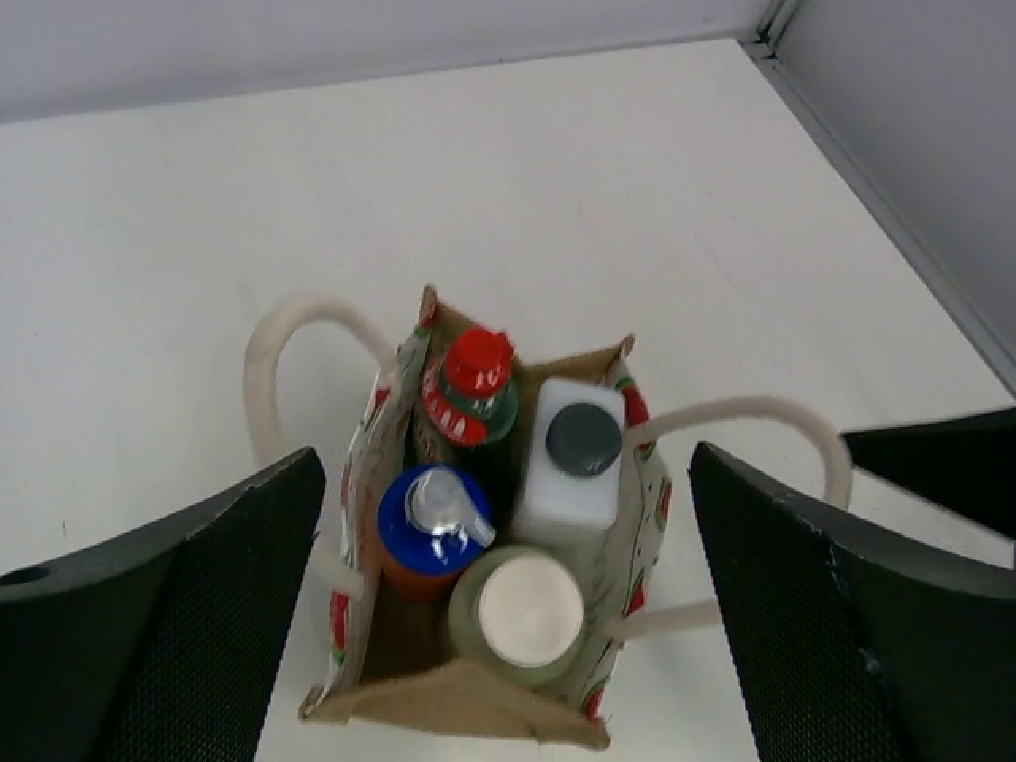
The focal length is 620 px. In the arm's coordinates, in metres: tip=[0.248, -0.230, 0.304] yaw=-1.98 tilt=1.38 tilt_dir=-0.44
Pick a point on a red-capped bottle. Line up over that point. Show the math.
Red-capped bottle: pixel (467, 389)
Spot straight below the gripper: (449, 592)
Gap right in the picture ≈ 0.000 m
Gap up in the picture ≈ 0.077 m
Picture right, in the arm's axes = (cos(yaw), sin(yaw)) = (cos(-1.98), sin(-1.98)) = (-0.398, -0.917)
Picture up, in the arm's axes = (-sin(yaw), cos(yaw)) = (0.917, -0.398)
Move = gap right · picture right + gap up · picture up = 0.000 · (-0.398, -0.917) + 0.077 · (0.917, -0.398) = (0.071, -0.031) m
New position = tip + move = (0.248, -0.230) + (0.071, -0.031) = (0.319, -0.261) m
Length of the move = √(0.071² + (-0.031)²) = 0.077 m
Lined up already (within 0.02 m)? 0.077 ≥ 0.02, so no
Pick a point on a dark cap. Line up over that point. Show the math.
Dark cap: pixel (583, 435)
Spot straight below the gripper: (449, 592)
Gap right in the picture ≈ 0.057 m
Gap up in the picture ≈ 0.063 m
Picture right, in the arm's axes = (cos(yaw), sin(yaw)) = (cos(-1.98), sin(-1.98)) = (-0.398, -0.917)
Picture up, in the arm's axes = (-sin(yaw), cos(yaw)) = (0.917, -0.398)
Move = gap right · picture right + gap up · picture up = 0.057 · (-0.398, -0.917) + 0.063 · (0.917, -0.398) = (0.035, -0.077) m
New position = tip + move = (0.248, -0.230) + (0.035, -0.077) = (0.283, -0.307) m
Length of the move = √(0.035² + (-0.077)²) = 0.085 m
Lined up already (within 0.02 m)? 0.085 ≥ 0.02, so no
